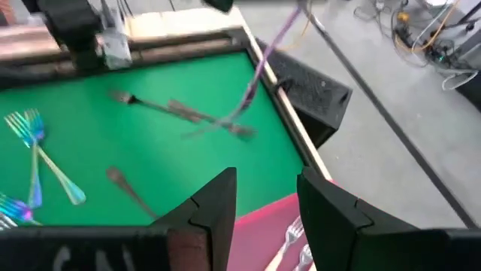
**Question:** How do I reposition the tool tip sideways and up or down so it's aimed at the tan-handled fork at column 294, row 230, in cm?
**Answer:** 8.3 centimeters right / 26.3 centimeters down.

**Question:** Let me know the depth of the tan-handled fork at column 294, row 230. I need it in cm.
**Answer:** Approximately 44.7 centimeters.

